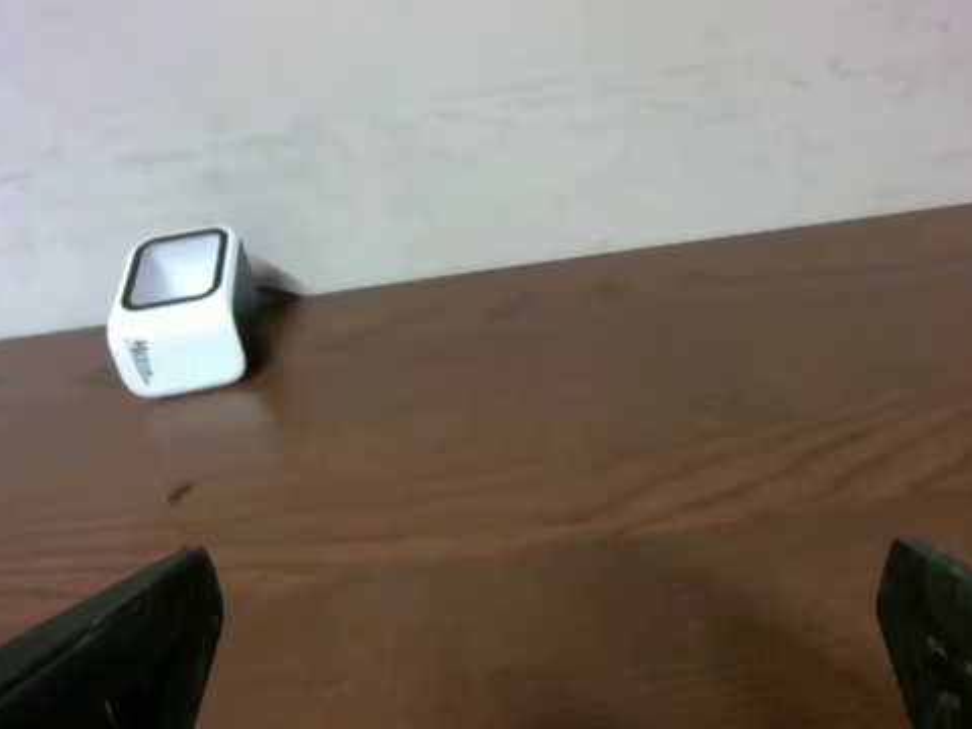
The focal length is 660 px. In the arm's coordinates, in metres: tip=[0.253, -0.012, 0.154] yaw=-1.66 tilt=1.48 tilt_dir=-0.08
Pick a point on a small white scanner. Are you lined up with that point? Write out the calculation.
Small white scanner: pixel (181, 314)
Going straight down, the gripper lands: below the picture
Offset right in the picture ≈ -0.267 m
Offset up in the picture ≈ 0.352 m
Picture right, in the arm's axes = (cos(yaw), sin(yaw)) = (cos(-1.66), sin(-1.66)) = (-0.089, -0.996)
Picture up, in the arm's axes = (-sin(yaw), cos(yaw)) = (0.996, -0.089)
Move = offset right · picture right + offset up · picture up = -0.267 · (-0.089, -0.996) + 0.352 · (0.996, -0.089) = (0.374, 0.235) m
Target = tip + move = (0.253, -0.012) + (0.374, 0.235) = (0.627, 0.223) m
Length of the move = √(0.374² + 0.235²) = 0.442 m
Lined up (within 0.02 m)? 0.442 ≥ 0.02, so no
